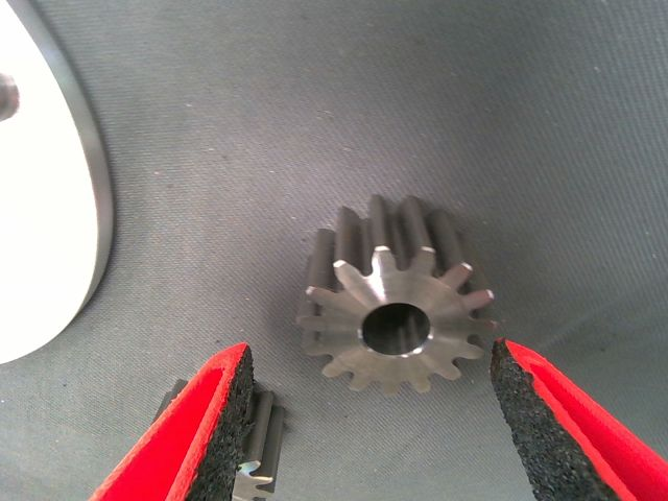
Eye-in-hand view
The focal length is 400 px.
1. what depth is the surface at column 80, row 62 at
8.1 centimetres.
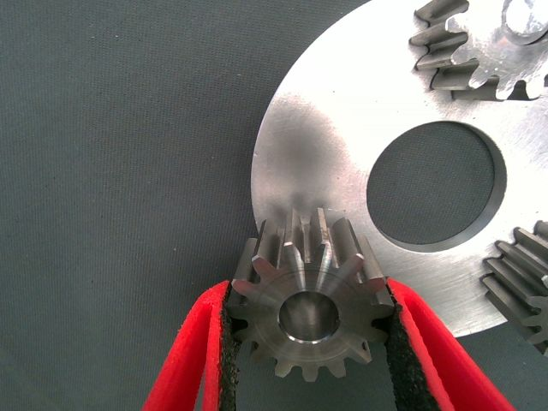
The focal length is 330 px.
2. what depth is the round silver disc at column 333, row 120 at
10.8 centimetres.
